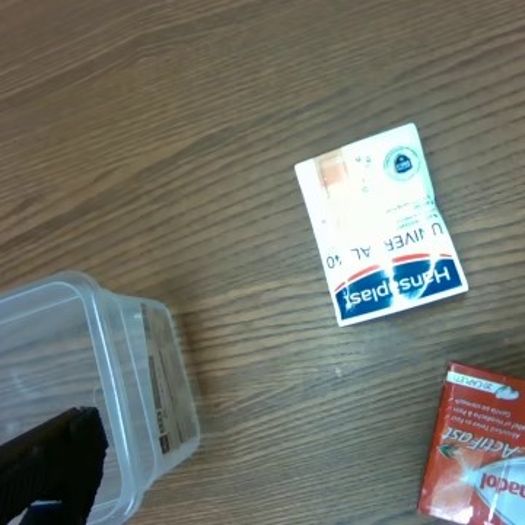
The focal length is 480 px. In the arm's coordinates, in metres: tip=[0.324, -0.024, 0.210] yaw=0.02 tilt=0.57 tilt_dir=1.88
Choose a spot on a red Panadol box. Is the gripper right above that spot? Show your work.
Red Panadol box: at (490, 480)
Where the gripper would land: (383, 352)
Gap right in the image ≈ 0.061 m
Gap up in the image ≈ -0.066 m
Image right, in the arm's axes = (cos(yaw), sin(yaw)) = (cos(0.02), sin(0.02)) = (1.000, 0.020)
Image up, in the arm's axes = (-sin(yaw), cos(yaw)) = (-0.020, 1.000)
Move = gap right × image right + gap up × image up = 0.061 × (1.000, 0.020) + (-0.066) × (-0.020, 1.000) = (0.062, -0.065) m
Target = tip + move = (0.324, -0.024) + (0.062, -0.065) = (0.386, -0.089) m
Distance to move = √(0.062² + (-0.065)²) = 0.090 m
Lined up (within 0.02 m)? 0.090 ≥ 0.02, so no
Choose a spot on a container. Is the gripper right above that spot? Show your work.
Container: at (61, 344)
Where the gripper would land: (383, 352)
Gap right in the image ≈ -0.244 m
Gap up in the image ≈ 0.000 m
Image right, in the arm's axes = (cos(yaw), sin(yaw)) = (cos(0.02), sin(0.02)) = (1.000, 0.020)
Image up, in the arm's axes = (-sin(yaw), cos(yaw)) = (-0.020, 1.000)
Move = gap right × image right + gap up × image up = -0.244 × (1.000, 0.020) + 0.000 × (-0.020, 1.000) = (-0.244, -0.005) m
Target = tip + move = (0.324, -0.024) + (-0.244, -0.005) = (0.080, -0.029) m
Distance to move = √((-0.244)² + (-0.005)²) = 0.244 m
Lined up (within 0.02 m)? 0.244 ≥ 0.02, so no
